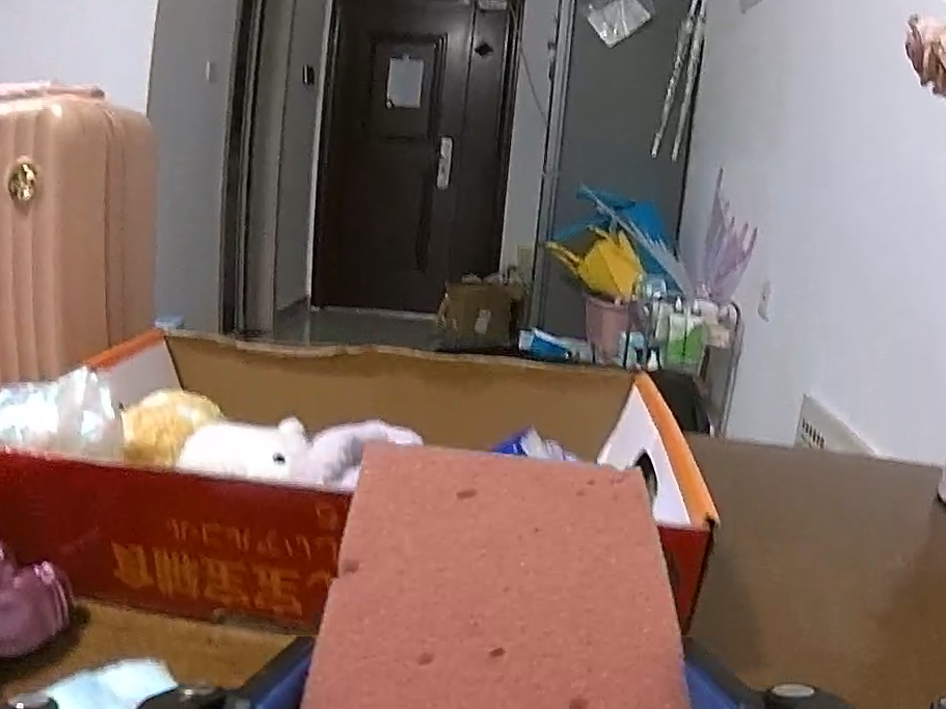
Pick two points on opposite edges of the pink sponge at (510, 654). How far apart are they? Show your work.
Physical span ≈ 6.3 cm
Endpoints: (312, 650), (682, 658)
Span in pixels = √((682 − 312)² + (658 − 650)²) = 370 px
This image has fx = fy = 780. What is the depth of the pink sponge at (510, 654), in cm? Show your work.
Depth = focal length × physical span ÷ span in pixels = 780 × 6.3 ÷ 370 = 13.3 cm
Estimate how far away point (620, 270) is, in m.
2.528
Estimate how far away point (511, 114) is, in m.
4.333
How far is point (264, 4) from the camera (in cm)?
336.3
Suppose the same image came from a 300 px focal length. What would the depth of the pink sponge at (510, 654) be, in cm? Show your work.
Depth = focal length × physical span ÷ span in pixels = 300 × 6.3 ÷ 370 = 5.1 cm
